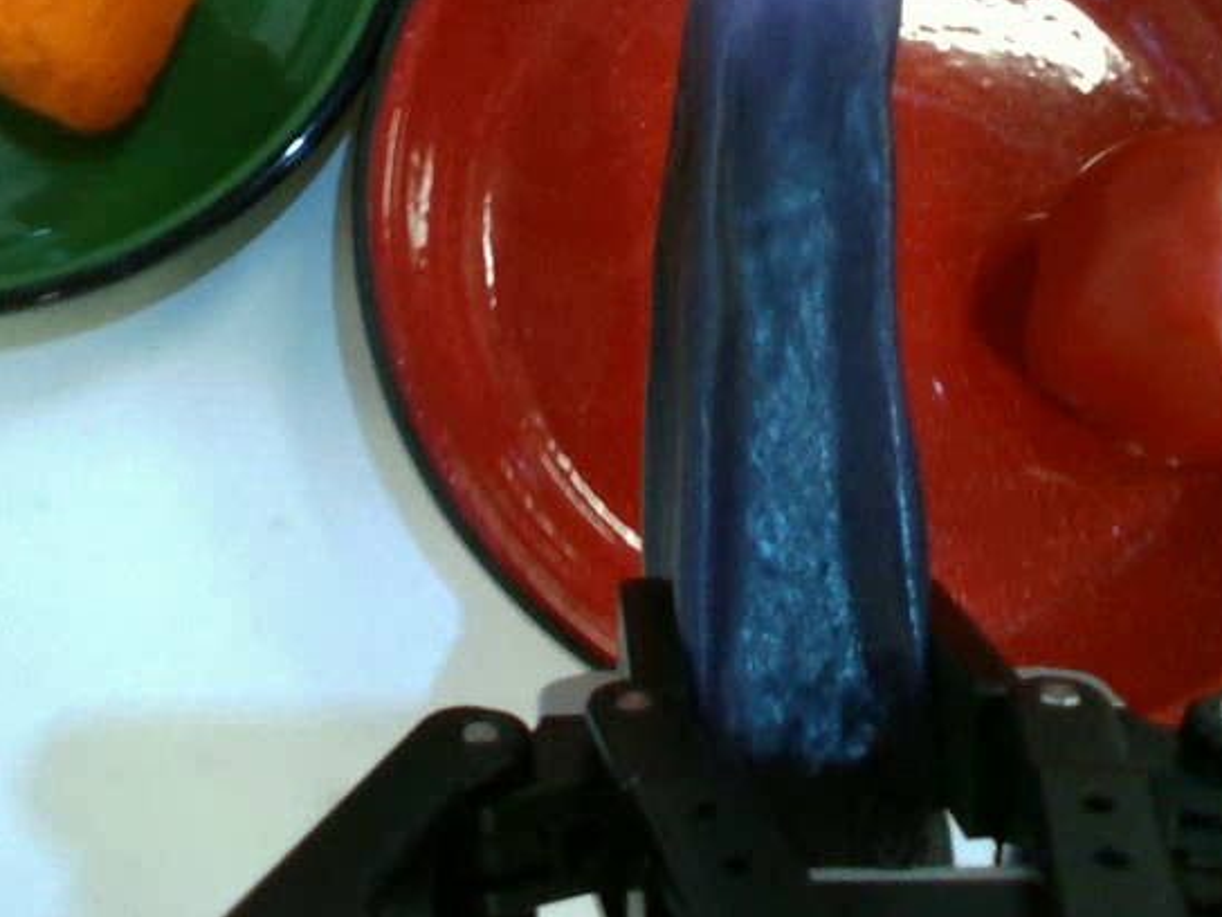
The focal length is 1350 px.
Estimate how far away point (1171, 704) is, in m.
0.300
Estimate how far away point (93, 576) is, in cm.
30.6
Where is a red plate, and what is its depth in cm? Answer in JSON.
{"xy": [1079, 7], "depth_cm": 33.8}
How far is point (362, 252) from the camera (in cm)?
28.9
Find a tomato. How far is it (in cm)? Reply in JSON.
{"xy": [1144, 304], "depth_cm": 28.1}
